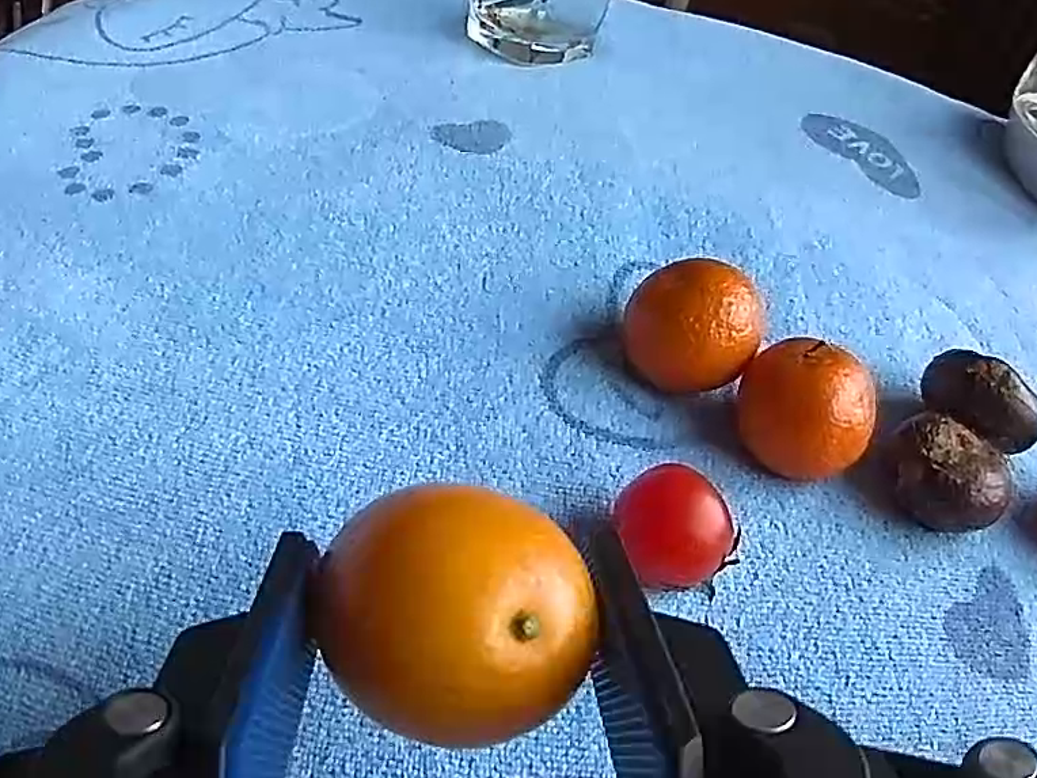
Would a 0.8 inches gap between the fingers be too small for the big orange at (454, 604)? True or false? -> true
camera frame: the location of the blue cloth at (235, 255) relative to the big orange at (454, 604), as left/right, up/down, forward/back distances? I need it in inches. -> left by 2.5 inches, then up by 2.2 inches, then forward by 5.7 inches
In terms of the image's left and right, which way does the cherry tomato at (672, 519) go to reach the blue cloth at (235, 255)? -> left
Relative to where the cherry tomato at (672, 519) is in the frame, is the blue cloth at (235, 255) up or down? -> up
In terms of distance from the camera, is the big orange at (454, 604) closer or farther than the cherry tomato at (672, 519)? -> closer
